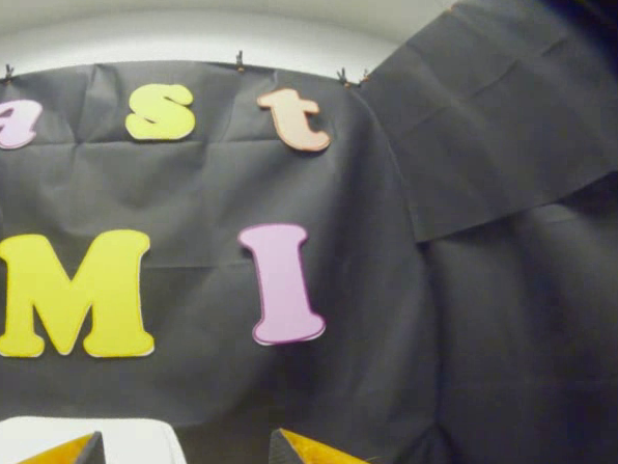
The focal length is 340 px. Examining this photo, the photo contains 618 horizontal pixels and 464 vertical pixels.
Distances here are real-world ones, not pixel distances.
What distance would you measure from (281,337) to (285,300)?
8.8 centimetres

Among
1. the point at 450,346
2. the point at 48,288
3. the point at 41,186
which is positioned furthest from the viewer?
the point at 450,346

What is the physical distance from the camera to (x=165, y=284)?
2.010 ft

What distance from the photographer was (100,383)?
0.472 meters

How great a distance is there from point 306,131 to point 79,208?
63.6cm

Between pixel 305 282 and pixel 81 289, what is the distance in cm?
47.2

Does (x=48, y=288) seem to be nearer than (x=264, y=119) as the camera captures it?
Yes

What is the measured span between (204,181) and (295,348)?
0.477 m

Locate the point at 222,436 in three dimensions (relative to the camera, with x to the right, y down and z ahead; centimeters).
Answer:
(-14.5, 46.4, 53.7)

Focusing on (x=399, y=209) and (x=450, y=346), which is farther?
(x=399, y=209)

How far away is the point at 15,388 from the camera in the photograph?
14.83 inches

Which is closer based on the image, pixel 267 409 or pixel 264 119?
pixel 267 409

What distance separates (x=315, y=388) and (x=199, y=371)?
0.264 m

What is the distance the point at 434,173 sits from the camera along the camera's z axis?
85.8 cm

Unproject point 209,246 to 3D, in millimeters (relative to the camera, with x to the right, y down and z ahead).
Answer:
(-211, 34, 687)

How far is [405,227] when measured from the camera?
2.924ft

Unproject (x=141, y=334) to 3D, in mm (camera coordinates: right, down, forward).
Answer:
(-316, 222, 549)

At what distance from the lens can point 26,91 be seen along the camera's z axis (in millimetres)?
653

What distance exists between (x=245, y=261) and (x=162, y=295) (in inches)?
7.62

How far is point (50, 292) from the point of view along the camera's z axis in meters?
0.496

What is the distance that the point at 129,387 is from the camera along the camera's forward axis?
494mm

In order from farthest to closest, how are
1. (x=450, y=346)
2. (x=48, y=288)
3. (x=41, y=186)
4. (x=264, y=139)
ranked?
1. (x=264, y=139)
2. (x=450, y=346)
3. (x=41, y=186)
4. (x=48, y=288)

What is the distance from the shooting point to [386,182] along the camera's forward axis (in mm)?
929
